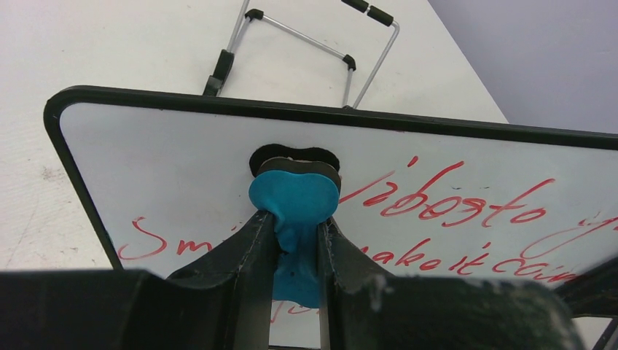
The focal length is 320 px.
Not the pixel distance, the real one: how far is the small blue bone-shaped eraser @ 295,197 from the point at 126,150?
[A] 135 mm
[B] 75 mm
[B] 75 mm
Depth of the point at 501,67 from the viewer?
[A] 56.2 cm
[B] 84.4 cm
[A] 56.2 cm
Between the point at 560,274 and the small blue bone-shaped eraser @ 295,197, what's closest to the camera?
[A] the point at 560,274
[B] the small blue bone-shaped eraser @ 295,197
[B] the small blue bone-shaped eraser @ 295,197
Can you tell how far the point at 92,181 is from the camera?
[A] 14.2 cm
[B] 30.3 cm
[A] 14.2 cm
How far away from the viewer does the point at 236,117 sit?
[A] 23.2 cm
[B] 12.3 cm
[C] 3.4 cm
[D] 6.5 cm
[B] 12.3 cm
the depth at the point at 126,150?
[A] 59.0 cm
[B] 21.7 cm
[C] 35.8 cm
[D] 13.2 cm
[D] 13.2 cm
